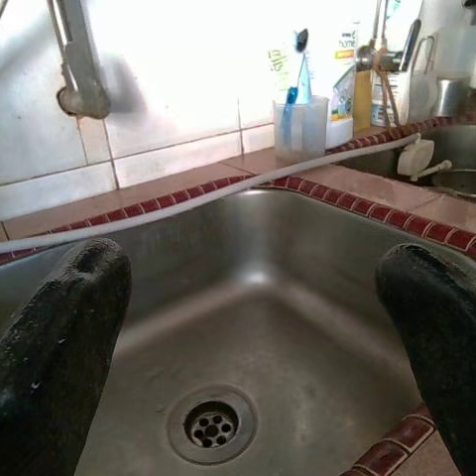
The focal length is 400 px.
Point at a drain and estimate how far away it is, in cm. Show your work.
Location: (212, 421)
Endpoints: (170, 440), (253, 412)
Apparent span = √((253 − 170)² + (440 − 412)²) = 88 px
Real span ≈ 8.1 cm
Distance from the camera = focal length × real span / apparent span = 400 × 8.1 / 88 = 36.8 cm
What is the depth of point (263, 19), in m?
0.53
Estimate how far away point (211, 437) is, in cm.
37.0
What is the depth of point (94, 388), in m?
0.08
